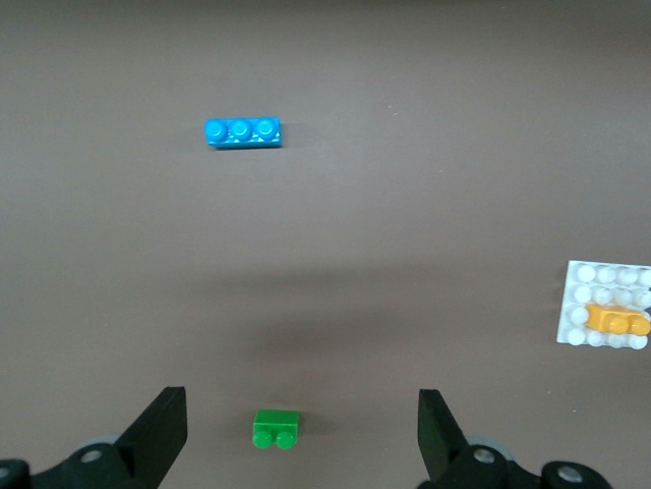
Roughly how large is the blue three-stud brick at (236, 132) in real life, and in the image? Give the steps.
Actual size ≈ 9.4 cm
Opposite edges: (206, 134), (280, 131)
Apparent size = √((280 - 206)² + (134 - 131)²) = 74 px
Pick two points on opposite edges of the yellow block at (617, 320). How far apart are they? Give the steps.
Actual size ≈ 3.8 cm
Opposite edges: (617, 333), (619, 307)
Apparent size = √((619 - 617)² + (333 - 307)²) = 26 px
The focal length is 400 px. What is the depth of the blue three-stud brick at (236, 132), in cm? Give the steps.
Depth = focal length · actual size / apparent size = 400 · 9.4 / 74 = 50.8 cm
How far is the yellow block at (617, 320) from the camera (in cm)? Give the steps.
Depth = focal length · actual size / apparent size = 400 · 3.8 / 26 = 58.5 cm
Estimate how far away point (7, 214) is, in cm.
54.6
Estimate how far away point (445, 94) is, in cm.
54.9
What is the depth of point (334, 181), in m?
0.559
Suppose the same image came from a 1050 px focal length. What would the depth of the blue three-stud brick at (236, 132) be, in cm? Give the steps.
Depth = focal length · actual size / apparent size = 1050 · 9.4 / 74 = 133.4 cm
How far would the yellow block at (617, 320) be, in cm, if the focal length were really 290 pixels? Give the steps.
Depth = focal length · actual size / apparent size = 290 · 3.8 / 26 = 42.4 cm
